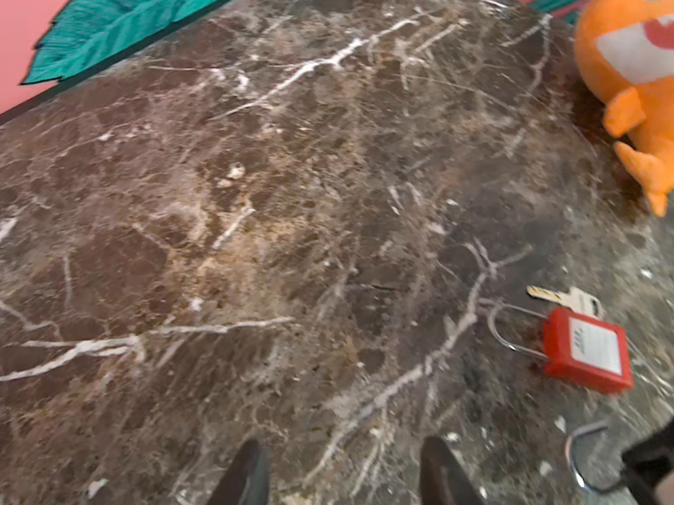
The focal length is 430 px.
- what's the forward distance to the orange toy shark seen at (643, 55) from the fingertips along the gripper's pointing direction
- around 13.6 in
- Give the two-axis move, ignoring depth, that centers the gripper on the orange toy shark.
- right by 11.1 in and up by 1.4 in
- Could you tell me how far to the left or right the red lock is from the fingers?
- right by 6.1 in
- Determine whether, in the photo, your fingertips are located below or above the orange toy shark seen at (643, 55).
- below
